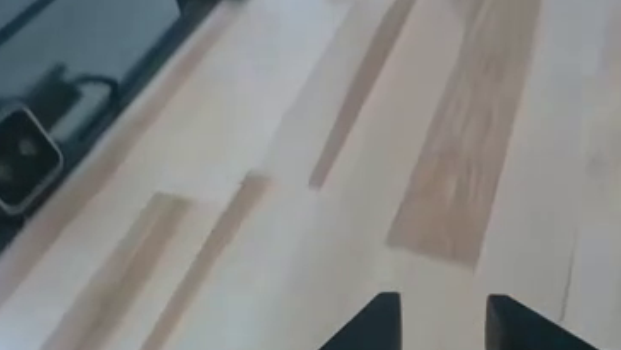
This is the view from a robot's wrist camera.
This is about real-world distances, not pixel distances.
Q1. Between the spot at pixel (374,86) and the spot at pixel (446,204), what's the distance? No need to be exact.
A1. Approx. 105 millimetres

Q2. How far is the spot at pixel (408,294) to the spot at pixel (144,52)? No need to be exact.
A2. Approx. 264 millimetres

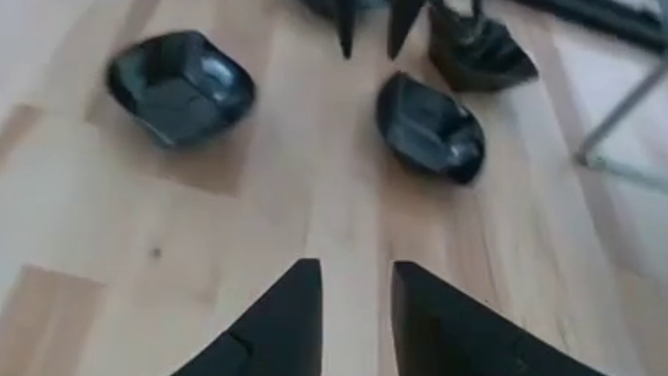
Q3. Between the spot at pixel (424,127) and the spot at pixel (413,299), what's the distance? No need to be exact.
A3. Approx. 338 millimetres

Q4. How far is the spot at pixel (616,37) to the spot at pixel (20,99)? No need to be exact.
A4. Approx. 656 millimetres

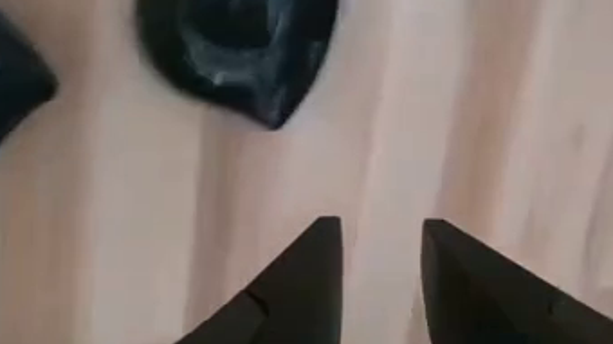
Q5. Between the spot at pixel (532,285) and the spot at pixel (143,98), what's the distance? No need to be exact.
A5. Approx. 229 millimetres

Q6. How far is the spot at pixel (402,303) to the spot at pixel (570,175)? No need to be exact.
A6. Approx. 127 millimetres

